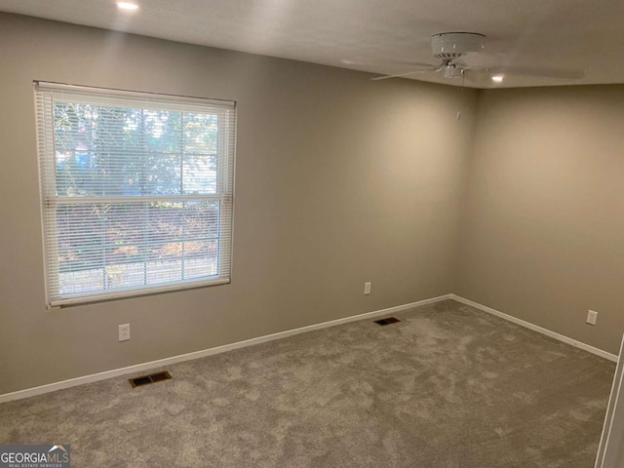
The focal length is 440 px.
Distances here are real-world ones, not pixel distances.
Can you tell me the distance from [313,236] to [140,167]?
5.05 ft

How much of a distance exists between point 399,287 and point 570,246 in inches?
64.0

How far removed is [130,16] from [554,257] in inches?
156

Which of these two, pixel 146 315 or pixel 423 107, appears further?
pixel 423 107

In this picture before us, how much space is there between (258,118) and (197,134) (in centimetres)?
48

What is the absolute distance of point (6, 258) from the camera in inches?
102

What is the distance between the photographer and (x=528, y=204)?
4301 mm

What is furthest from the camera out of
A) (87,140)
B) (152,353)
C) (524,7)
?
(152,353)

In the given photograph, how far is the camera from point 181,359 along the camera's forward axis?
335 cm

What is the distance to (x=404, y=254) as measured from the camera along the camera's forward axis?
14.9 ft

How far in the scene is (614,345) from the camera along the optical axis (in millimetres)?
3775

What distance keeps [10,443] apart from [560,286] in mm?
4357

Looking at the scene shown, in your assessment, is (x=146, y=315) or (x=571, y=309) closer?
(x=146, y=315)

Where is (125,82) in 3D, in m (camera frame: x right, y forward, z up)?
(-1.18, 2.77, 0.96)

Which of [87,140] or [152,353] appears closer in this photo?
[87,140]

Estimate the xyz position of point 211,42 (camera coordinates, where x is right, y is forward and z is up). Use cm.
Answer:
(-65, 284, 124)

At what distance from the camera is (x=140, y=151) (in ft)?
9.53

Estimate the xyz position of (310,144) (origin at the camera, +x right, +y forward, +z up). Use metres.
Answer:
(-0.01, 3.62, 0.74)

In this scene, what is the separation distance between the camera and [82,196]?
2.76 metres

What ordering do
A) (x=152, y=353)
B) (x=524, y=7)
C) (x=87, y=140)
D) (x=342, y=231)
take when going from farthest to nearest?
(x=342, y=231) > (x=152, y=353) > (x=87, y=140) > (x=524, y=7)

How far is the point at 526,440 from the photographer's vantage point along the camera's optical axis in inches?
105

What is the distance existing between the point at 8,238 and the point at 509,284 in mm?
4305

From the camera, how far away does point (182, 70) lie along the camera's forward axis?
2.95 m
